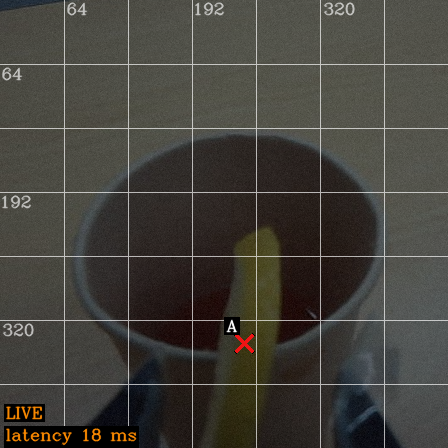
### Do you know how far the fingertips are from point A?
0.012 m

